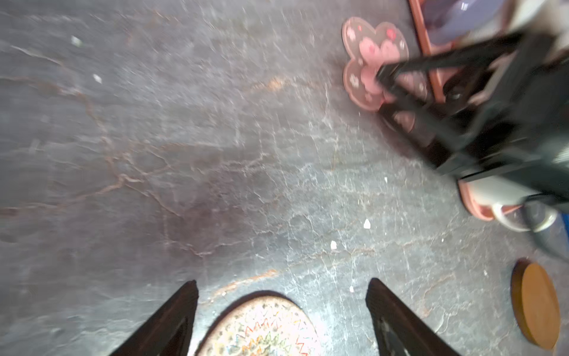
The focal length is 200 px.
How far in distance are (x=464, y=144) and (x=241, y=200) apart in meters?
0.159

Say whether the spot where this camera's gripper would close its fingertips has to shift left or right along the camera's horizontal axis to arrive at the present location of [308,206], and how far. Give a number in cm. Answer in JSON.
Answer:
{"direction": "right", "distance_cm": 2.5}

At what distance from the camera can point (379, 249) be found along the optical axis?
0.713 feet

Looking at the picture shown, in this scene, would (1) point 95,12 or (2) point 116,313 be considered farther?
(1) point 95,12

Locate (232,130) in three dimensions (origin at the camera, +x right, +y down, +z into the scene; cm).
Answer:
(-4.5, -3.8, 17.9)

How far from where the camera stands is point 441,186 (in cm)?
27.7

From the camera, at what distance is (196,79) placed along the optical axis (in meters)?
0.174

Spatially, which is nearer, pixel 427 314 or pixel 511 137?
pixel 511 137

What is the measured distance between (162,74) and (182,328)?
0.556 ft

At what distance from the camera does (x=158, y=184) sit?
0.151m

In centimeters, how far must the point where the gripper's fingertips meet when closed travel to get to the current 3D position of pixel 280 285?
8.6

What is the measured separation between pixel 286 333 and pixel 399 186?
195mm

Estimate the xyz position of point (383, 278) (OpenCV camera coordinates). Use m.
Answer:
(0.107, 0.102, 0.213)

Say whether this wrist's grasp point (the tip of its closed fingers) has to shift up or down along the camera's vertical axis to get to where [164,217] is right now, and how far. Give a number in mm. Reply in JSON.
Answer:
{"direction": "up", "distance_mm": 22}

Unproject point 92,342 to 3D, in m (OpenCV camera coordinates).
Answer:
(-0.117, 0.095, 0.123)

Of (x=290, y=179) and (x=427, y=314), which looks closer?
(x=290, y=179)

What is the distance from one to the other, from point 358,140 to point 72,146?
25.1 centimetres

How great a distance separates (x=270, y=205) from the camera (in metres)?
0.180

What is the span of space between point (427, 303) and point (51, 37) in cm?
41.1

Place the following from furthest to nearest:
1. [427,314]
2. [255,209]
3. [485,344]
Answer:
[485,344]
[427,314]
[255,209]

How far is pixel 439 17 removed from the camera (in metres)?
0.284

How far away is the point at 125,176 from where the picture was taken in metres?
0.144

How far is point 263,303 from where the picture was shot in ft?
0.515

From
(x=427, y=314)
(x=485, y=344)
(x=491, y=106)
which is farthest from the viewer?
(x=485, y=344)

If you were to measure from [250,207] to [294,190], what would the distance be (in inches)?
1.79

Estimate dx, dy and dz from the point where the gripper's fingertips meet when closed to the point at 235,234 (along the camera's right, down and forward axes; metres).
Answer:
(-0.038, -0.006, 0.071)

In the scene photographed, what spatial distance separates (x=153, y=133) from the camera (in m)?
0.155
